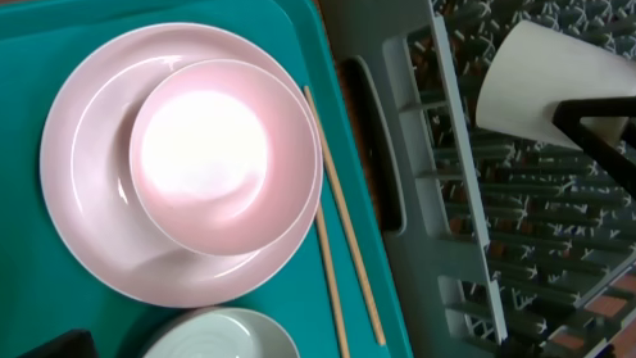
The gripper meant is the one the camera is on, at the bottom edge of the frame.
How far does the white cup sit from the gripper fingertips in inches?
10in
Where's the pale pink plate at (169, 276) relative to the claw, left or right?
left
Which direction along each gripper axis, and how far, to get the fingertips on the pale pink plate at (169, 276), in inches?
3in to the left, then 4in down, then 6in forward
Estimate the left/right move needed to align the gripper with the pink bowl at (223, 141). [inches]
2in to the left
